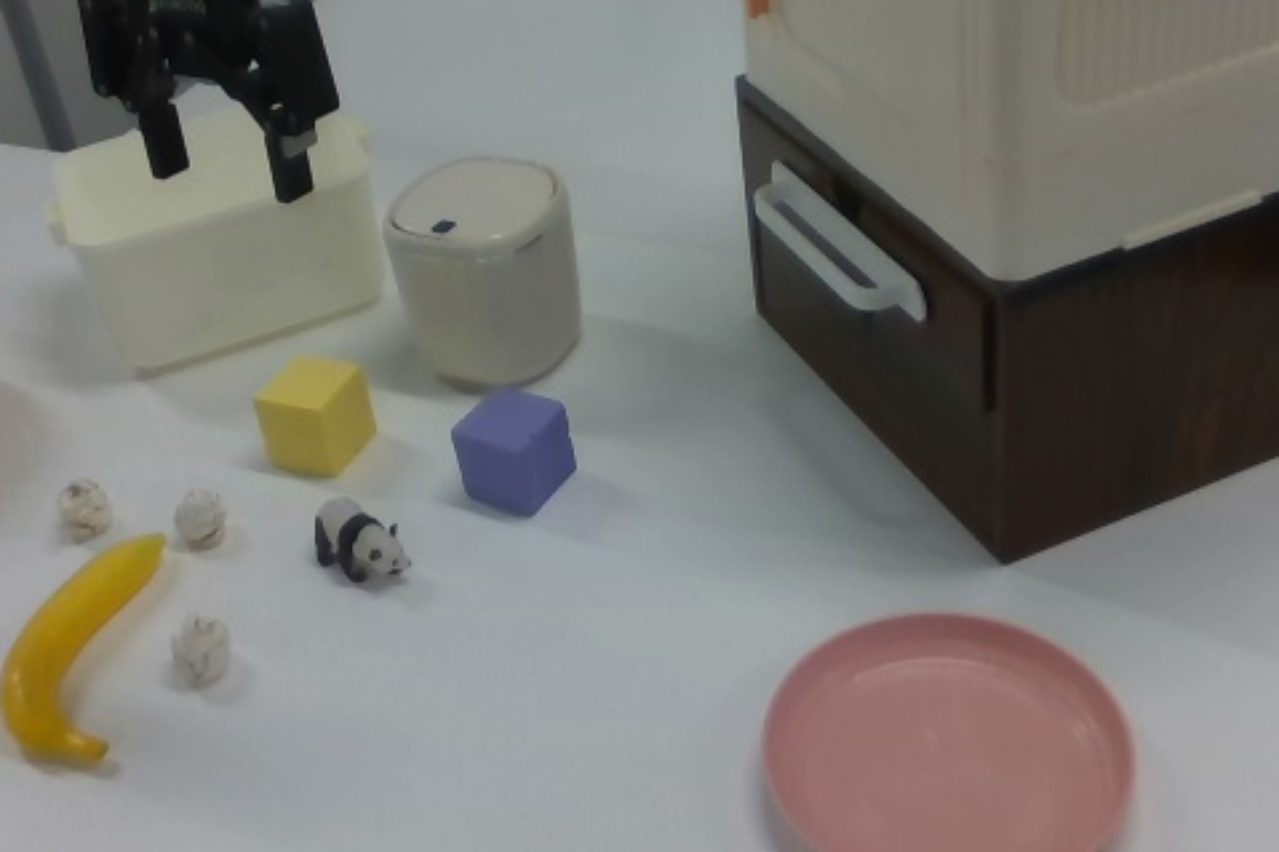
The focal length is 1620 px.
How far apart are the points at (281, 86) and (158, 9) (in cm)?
8.4
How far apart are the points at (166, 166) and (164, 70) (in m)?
0.06
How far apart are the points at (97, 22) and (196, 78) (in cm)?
6.9
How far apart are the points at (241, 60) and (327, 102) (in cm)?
5.0
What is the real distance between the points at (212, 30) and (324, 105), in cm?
6.6
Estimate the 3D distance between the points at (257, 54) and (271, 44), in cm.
4.7
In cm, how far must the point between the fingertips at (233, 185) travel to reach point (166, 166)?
4.5
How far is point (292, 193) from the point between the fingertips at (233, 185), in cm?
5.1
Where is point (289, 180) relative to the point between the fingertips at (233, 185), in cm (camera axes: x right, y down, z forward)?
3.7, 0.0, -3.8
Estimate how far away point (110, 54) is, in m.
0.85
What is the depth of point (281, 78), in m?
0.78
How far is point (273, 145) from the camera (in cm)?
80.8
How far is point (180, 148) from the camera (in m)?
0.88
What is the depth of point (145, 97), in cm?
84.7
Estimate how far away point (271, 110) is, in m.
0.80
